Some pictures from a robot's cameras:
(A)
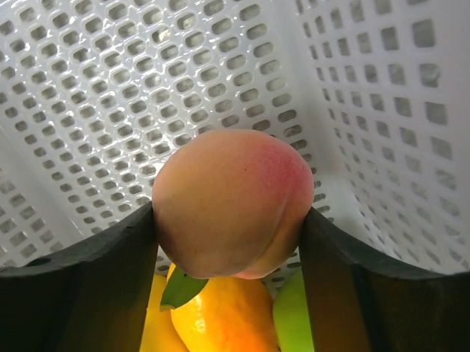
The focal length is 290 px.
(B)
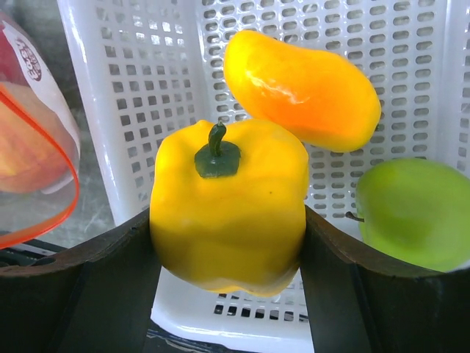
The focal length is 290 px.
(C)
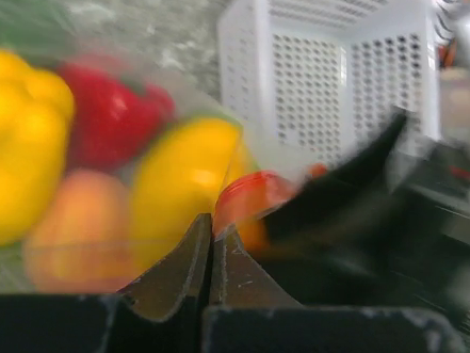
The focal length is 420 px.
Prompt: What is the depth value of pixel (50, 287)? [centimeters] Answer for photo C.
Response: 21.8cm.

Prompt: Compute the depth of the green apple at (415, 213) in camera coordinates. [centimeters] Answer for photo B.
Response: 17.3cm.

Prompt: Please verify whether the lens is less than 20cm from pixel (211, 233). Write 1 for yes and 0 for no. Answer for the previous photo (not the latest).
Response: 1

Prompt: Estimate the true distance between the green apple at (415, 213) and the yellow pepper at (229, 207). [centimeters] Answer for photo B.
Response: 12.9cm.

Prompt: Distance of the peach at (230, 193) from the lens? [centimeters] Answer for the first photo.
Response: 11.2cm.

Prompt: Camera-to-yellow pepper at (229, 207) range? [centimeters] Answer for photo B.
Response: 10.6cm.

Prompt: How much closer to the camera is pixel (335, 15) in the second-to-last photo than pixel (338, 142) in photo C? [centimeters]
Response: 30.0cm.

